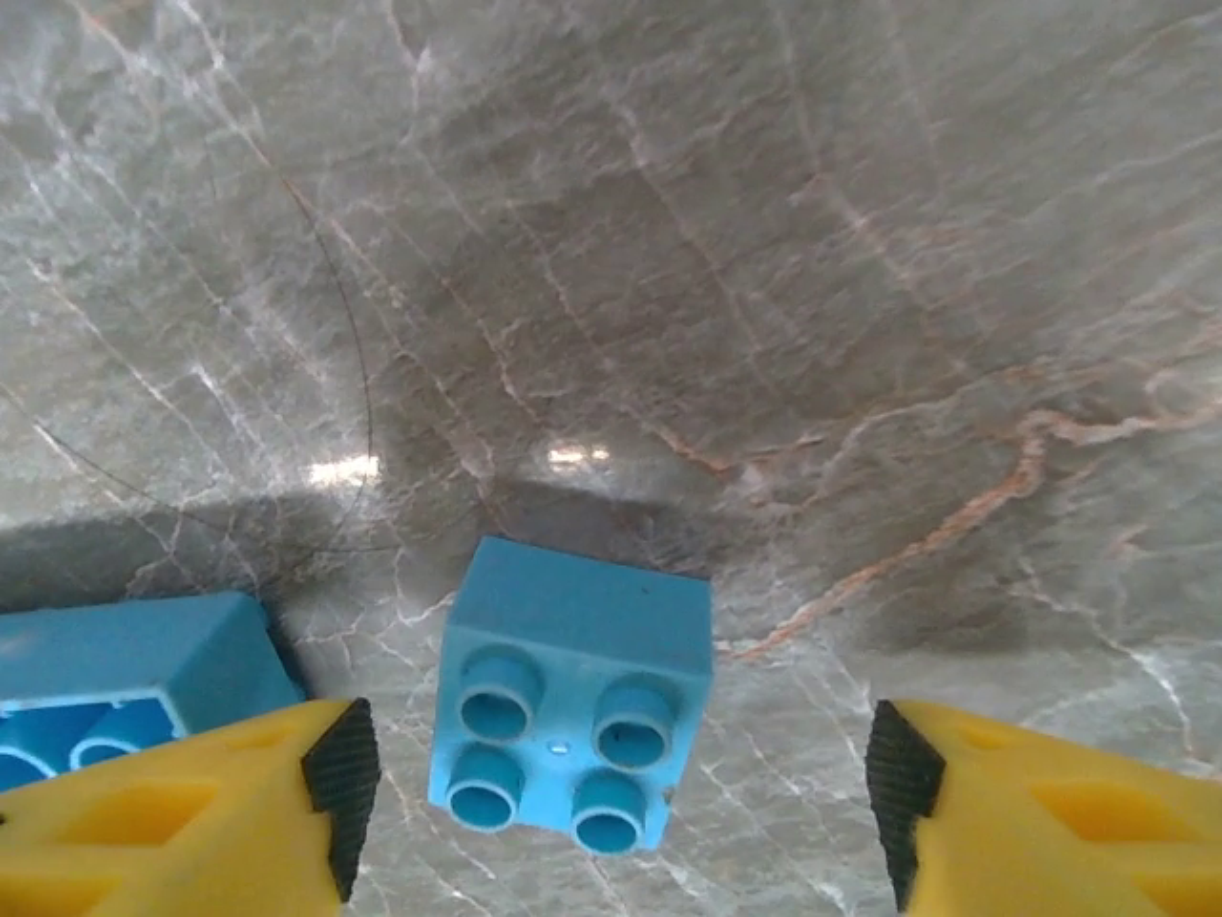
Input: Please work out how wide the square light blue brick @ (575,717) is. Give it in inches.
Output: 1.2 in
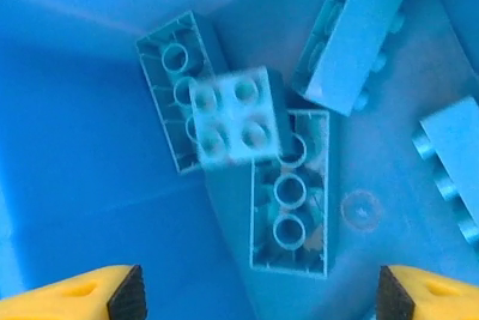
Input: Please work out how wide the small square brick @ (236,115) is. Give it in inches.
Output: 1.3 in
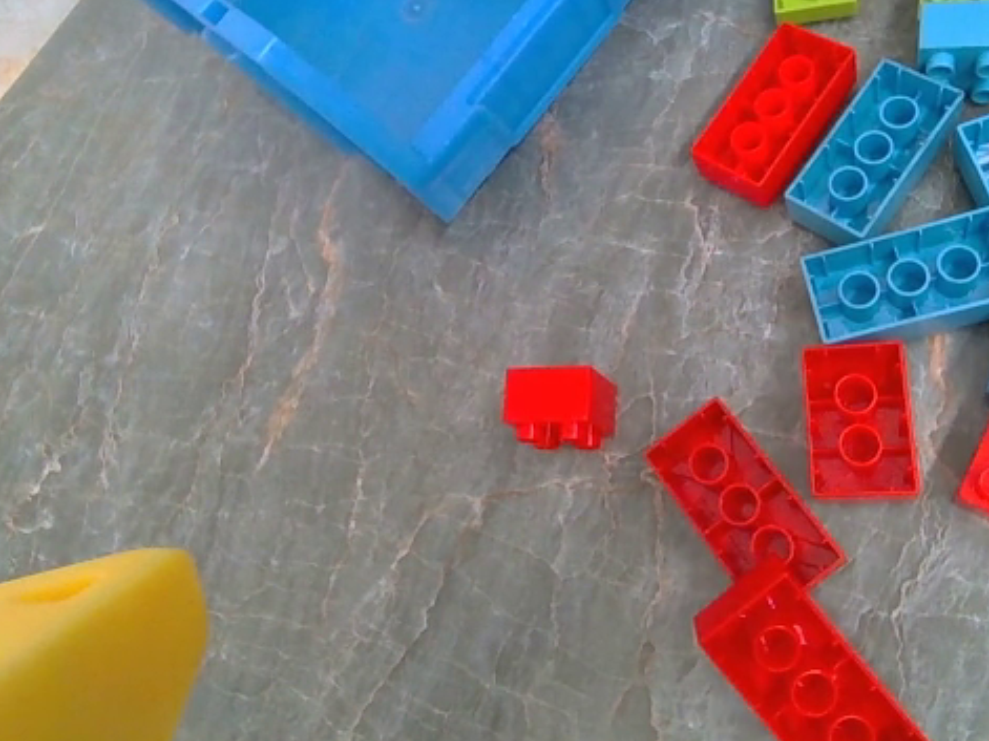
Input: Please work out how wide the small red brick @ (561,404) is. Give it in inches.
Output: 1.1 in
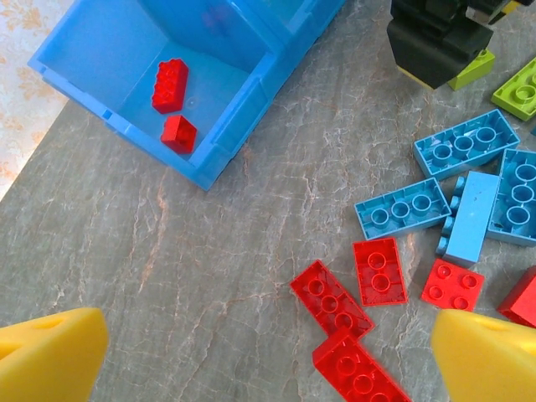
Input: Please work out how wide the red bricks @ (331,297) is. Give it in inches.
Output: 1.3 in
